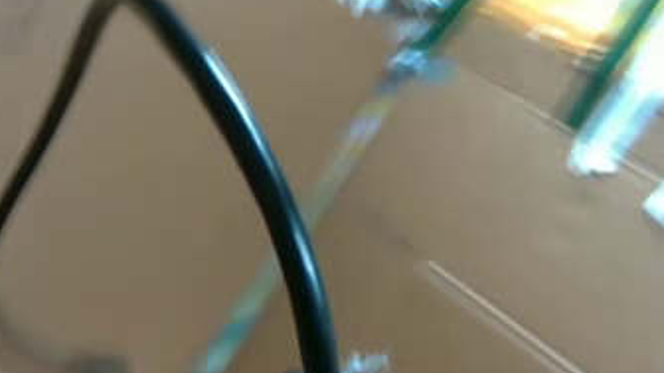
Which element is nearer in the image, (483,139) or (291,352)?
(483,139)

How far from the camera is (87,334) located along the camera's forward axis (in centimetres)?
86.5

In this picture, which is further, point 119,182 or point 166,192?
point 166,192

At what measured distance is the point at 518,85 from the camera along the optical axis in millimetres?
1070

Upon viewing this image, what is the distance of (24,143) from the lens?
2.057 ft

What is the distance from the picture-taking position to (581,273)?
0.989m

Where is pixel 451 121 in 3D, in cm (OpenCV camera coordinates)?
(20.8, -11.4, 111.7)

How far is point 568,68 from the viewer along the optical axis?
1035mm

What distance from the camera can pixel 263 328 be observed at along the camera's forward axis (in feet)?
4.068

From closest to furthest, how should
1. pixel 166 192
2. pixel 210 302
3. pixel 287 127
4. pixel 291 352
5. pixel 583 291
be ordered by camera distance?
pixel 166 192 → pixel 287 127 → pixel 583 291 → pixel 210 302 → pixel 291 352

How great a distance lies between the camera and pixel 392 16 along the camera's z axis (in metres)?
0.964

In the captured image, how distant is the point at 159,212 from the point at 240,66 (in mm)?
217

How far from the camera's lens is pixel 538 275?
101.9cm

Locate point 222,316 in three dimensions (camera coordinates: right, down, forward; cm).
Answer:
(-18.7, 22.2, 110.3)

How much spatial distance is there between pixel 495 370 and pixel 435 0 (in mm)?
624

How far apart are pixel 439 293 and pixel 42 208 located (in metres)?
0.655

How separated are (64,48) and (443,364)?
772 mm

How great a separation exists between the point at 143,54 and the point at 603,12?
0.729m

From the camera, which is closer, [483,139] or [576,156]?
[576,156]

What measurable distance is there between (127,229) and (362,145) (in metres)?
0.443

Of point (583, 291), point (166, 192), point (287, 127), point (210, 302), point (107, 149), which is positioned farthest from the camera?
point (210, 302)

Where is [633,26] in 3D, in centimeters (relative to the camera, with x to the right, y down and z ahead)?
(47.0, -25.0, 98.9)

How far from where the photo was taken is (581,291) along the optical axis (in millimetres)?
986
